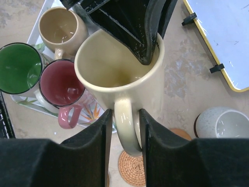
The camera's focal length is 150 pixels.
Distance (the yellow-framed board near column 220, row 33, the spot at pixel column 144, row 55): 32.5 cm
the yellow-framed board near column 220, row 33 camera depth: 37.1 cm
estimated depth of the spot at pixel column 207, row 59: 40.9 cm
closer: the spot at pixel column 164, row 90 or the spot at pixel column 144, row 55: The spot at pixel column 144, row 55
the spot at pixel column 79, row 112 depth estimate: 33.8 cm
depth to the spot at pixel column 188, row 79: 40.2 cm
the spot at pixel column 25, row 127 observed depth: 38.5 cm
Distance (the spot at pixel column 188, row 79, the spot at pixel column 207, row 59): 7.9 cm
